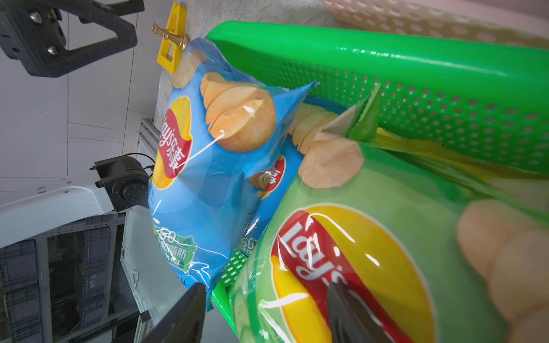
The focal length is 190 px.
Give the lateral move that would center the gripper on the pink basket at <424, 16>. Answer in a sentence.
I need to move sideways to line up with the pink basket, and the move is 10.2cm to the right.

the move, not forward, that aims the claw at the light blue chip bag at <229, 117>? Answer in a sentence.
To center the light blue chip bag at <229, 117> on the tool axis, the gripper moves 2.7cm to the left and 6.5cm up.

From the fingertips, how far forward (along the gripper axis) is the light blue chip bag at <229, 117>? Answer in a sentence.
Projected onto the approach axis, the distance from the fingertips to the light blue chip bag at <229, 117> comes to 7.3cm.

